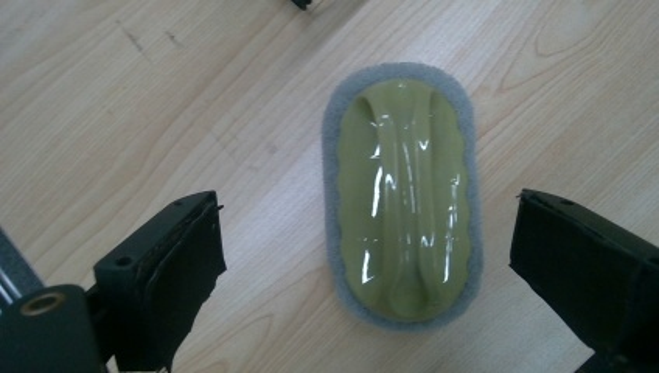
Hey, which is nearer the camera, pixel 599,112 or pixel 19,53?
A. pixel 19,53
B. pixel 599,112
B
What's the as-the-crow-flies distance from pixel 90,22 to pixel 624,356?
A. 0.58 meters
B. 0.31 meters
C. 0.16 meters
B
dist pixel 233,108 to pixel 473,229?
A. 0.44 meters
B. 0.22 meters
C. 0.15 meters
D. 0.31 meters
C
